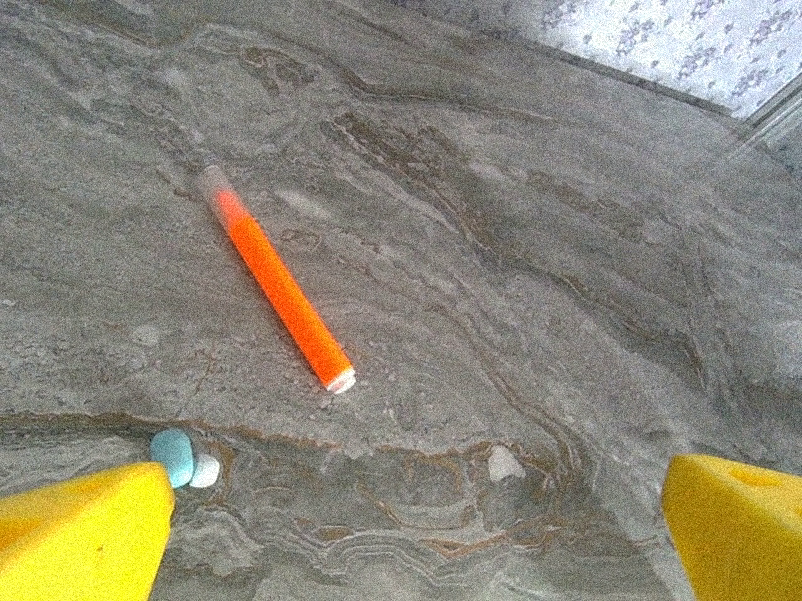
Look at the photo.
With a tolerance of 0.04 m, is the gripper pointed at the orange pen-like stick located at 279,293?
No
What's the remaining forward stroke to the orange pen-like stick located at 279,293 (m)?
Roughly 0.144 m
